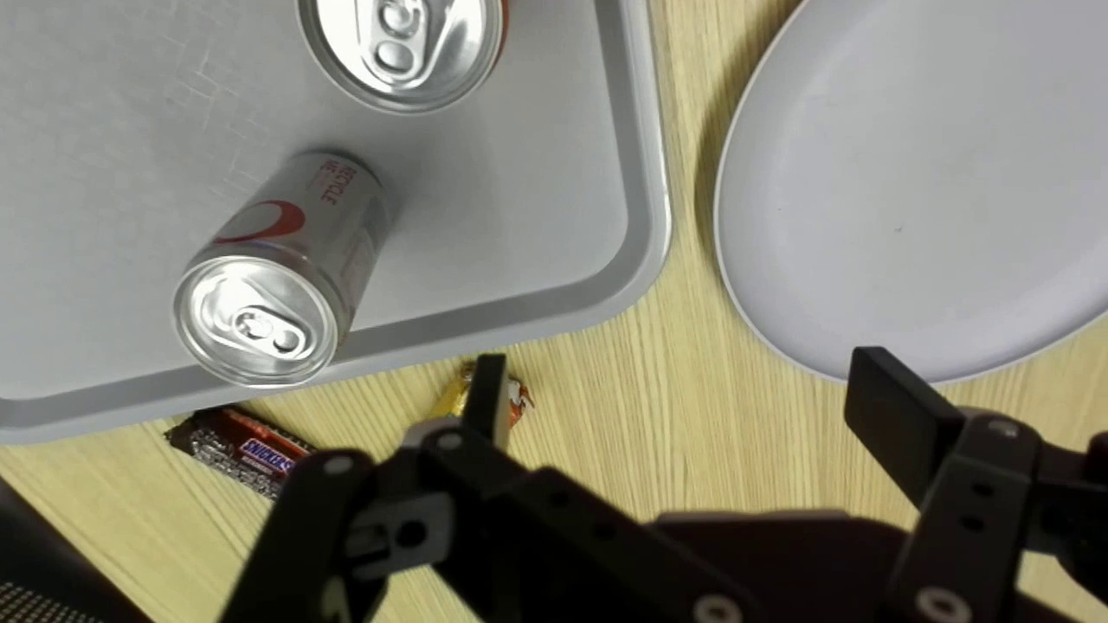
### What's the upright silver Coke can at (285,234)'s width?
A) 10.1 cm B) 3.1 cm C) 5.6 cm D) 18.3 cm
C

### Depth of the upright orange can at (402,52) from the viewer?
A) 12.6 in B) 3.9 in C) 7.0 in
C

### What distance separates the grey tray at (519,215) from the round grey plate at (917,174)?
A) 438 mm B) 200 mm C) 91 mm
B

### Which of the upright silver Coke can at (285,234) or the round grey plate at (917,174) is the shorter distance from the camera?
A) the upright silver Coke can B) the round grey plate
A

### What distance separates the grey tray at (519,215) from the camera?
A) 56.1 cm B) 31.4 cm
B

